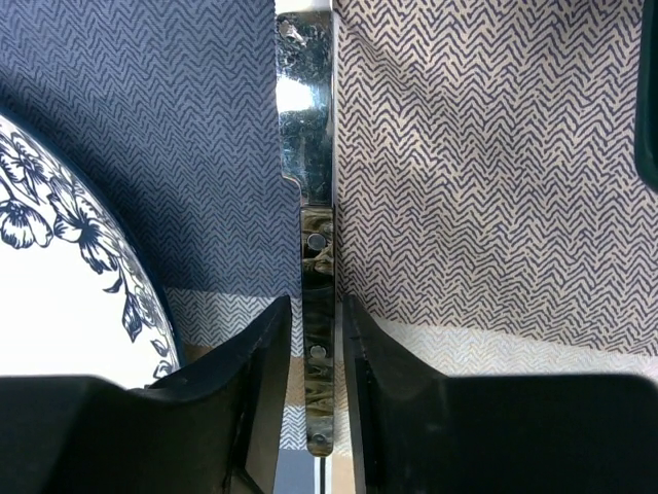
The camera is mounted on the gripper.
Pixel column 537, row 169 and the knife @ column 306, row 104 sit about 0.073 metres from each other.
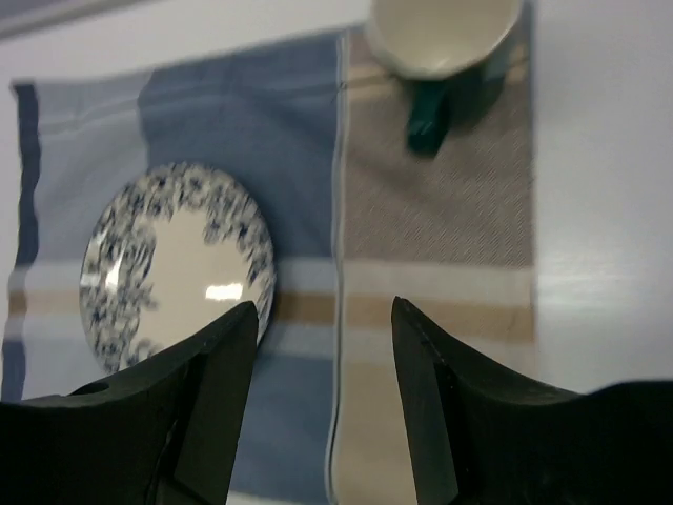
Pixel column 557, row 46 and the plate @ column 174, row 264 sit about 0.362 metres from each other.
